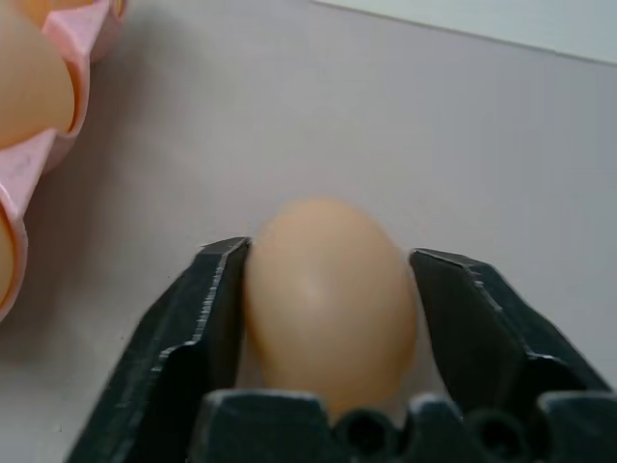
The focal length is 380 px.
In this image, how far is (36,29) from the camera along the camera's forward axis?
0.328 feet

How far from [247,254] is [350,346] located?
34 millimetres

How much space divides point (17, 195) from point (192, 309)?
0.170 feet

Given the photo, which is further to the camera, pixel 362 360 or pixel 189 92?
pixel 189 92

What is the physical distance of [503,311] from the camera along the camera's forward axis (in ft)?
0.213

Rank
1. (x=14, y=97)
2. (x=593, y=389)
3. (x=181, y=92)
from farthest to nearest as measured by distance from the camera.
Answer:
(x=181, y=92) > (x=14, y=97) > (x=593, y=389)

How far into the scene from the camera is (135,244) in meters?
0.106

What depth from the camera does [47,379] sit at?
0.291ft

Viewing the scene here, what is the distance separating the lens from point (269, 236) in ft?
0.302

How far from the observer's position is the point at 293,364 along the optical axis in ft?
0.245

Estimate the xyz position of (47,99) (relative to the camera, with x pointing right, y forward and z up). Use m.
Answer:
(-0.065, 0.096, 0.034)

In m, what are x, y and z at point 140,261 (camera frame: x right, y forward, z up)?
(-0.044, 0.103, -0.008)

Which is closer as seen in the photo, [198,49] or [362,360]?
[362,360]

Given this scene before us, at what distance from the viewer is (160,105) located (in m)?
0.134

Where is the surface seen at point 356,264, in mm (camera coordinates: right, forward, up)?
(11, 82, -7)

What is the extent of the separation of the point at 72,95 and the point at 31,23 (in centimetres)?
2.0

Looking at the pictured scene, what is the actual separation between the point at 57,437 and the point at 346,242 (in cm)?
7.8

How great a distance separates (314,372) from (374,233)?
0.037 m

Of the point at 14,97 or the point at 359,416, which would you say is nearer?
the point at 359,416

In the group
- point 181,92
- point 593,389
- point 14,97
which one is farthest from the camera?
point 181,92

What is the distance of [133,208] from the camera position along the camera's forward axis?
112 millimetres

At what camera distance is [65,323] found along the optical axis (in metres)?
0.094
